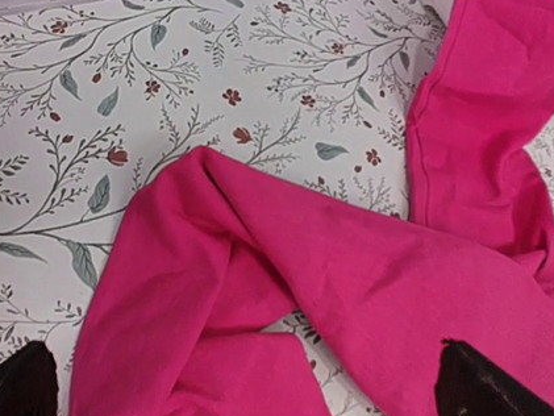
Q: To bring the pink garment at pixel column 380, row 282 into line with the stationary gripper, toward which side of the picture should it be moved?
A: Left.
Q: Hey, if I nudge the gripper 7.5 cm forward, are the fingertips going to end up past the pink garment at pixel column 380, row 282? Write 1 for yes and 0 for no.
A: 0
